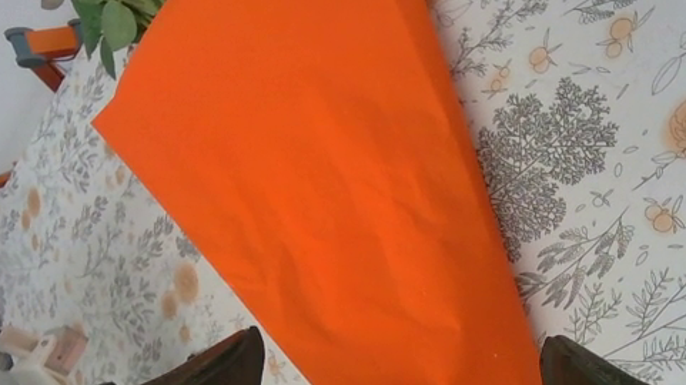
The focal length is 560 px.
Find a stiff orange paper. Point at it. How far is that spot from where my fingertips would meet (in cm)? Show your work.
Where the fingertips would meet: pixel (399, 343), depth ~ 14.9 cm
Stiff orange paper: pixel (284, 110), depth ~ 36.5 cm
Ahead = object depth - fingertip depth = 36.5 - 14.9 = 21.6 cm
Right of the fingertips ~ -7.8 cm
Down from the fingertips ~ -12.4 cm
Total distance = sqrt(ahead**2 + right**2 + down**2) = sqrt(21.6**2 + (-7.8)**2 + (-12.4)**2) = 26.1 cm
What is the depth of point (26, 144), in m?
0.794
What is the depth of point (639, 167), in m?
0.302
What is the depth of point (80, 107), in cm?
65.9
